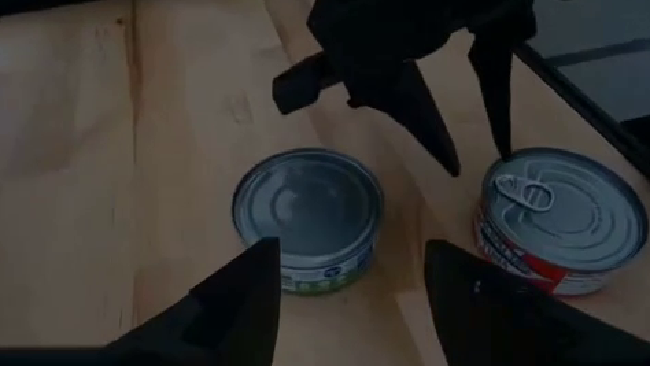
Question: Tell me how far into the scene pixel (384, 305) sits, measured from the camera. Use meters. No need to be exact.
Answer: ~0.25 meters

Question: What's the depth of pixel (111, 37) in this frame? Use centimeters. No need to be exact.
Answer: ~44 centimeters

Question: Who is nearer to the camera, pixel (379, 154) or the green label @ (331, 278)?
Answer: the green label @ (331, 278)

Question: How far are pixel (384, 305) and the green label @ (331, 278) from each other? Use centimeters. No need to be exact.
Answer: ~4 centimeters

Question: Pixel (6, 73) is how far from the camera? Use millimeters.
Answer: ~404 millimeters

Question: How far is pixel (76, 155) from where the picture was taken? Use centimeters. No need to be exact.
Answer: ~33 centimeters

